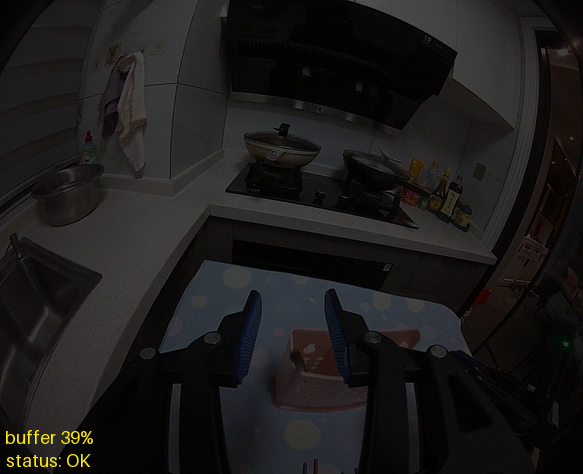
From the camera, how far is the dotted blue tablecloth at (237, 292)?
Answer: Roughly 443mm
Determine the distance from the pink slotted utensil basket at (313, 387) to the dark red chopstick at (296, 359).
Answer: Roughly 49mm
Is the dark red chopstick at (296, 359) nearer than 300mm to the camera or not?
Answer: Yep
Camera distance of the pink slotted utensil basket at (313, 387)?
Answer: Roughly 209mm
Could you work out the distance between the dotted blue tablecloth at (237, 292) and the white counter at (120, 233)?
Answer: Roughly 322mm
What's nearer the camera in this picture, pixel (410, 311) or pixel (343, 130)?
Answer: Pixel (410, 311)
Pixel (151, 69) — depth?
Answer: Roughly 419mm
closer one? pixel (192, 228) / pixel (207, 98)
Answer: Pixel (192, 228)
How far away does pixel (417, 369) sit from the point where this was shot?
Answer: Roughly 62mm
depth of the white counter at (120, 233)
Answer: Roughly 423mm
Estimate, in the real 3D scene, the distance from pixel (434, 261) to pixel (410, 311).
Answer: Roughly 418mm
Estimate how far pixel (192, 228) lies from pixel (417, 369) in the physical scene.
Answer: Roughly 555mm
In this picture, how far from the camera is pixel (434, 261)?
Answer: Roughly 780mm
